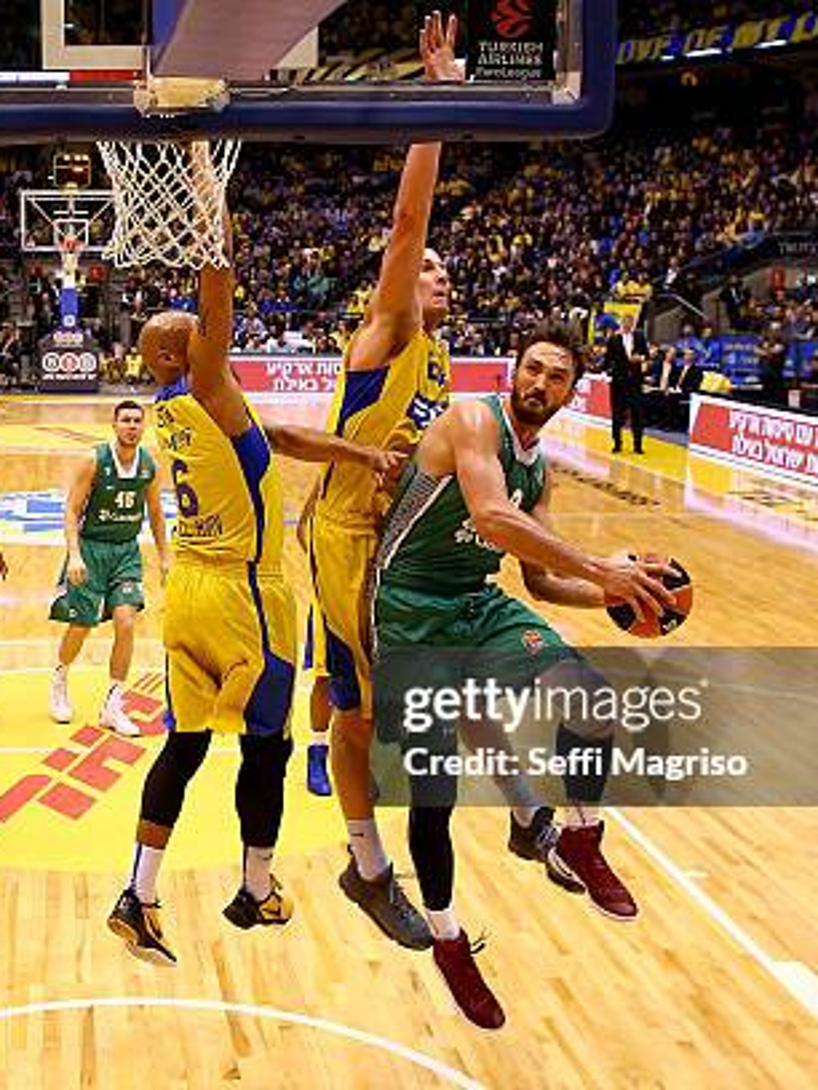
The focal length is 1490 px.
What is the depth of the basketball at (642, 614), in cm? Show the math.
Edge pixels: (683, 564), (626, 632)
Physical size ≈ 23.8 cm
Size in pixels = √((683 - 626)² + (632 - 564)²) = 89 px
Distance from the camera = focal length · physical size / size in pixels = 1490 · 23.8 / 89 = 398.4 cm
